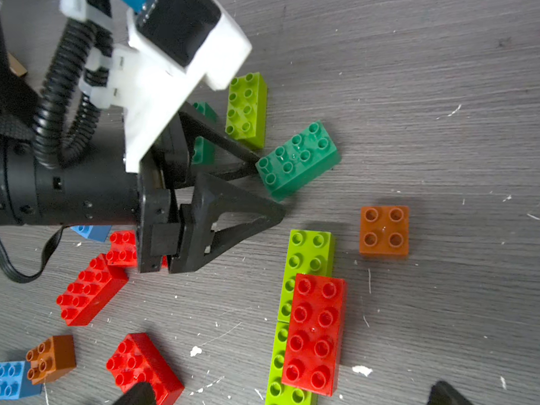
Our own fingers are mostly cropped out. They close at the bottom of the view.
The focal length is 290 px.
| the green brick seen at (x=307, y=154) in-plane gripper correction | right 6 millimetres, up 35 millimetres |
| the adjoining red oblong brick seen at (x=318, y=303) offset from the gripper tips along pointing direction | 81 millimetres |
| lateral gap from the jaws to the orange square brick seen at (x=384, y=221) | right 59 millimetres |
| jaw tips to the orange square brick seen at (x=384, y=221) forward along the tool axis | 118 millimetres |
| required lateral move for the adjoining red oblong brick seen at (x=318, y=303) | right |
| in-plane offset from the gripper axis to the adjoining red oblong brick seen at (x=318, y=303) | right 13 millimetres, down 32 millimetres |
